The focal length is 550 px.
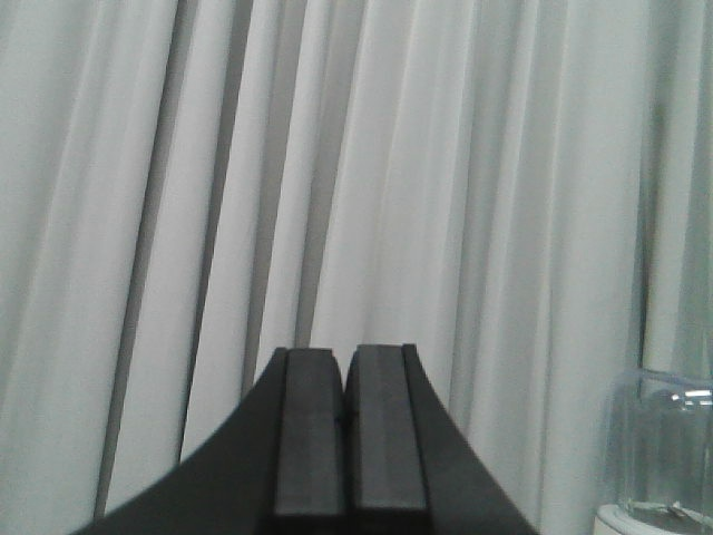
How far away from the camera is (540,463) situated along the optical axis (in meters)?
0.810

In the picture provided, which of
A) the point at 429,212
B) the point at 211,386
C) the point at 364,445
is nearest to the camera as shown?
the point at 364,445

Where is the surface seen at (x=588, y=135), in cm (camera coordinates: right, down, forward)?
(39.1, -17.3, 87.9)

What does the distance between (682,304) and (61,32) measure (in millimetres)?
1056

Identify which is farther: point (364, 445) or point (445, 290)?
point (445, 290)

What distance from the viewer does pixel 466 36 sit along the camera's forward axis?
846mm

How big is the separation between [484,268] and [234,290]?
0.378 metres

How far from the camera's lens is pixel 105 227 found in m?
0.794

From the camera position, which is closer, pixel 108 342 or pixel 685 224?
pixel 108 342

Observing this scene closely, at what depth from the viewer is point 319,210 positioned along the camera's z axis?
2.765ft

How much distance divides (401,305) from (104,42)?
2.007 feet

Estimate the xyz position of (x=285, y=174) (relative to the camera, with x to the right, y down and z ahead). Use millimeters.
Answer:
(-85, -103, 815)

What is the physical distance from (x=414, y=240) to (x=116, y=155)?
459 millimetres

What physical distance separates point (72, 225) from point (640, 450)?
0.833 m

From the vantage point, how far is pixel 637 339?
85.3 cm

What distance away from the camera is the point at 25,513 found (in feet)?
2.480

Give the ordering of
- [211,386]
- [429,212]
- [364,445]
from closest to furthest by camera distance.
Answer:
1. [364,445]
2. [211,386]
3. [429,212]

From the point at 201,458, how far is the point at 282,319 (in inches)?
28.59

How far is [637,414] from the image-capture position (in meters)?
0.719

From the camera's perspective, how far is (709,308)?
2.885ft

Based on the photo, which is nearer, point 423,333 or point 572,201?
point 423,333

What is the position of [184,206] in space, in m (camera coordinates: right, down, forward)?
(-0.233, -0.055, 0.808)

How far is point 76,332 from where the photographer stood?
2.571ft
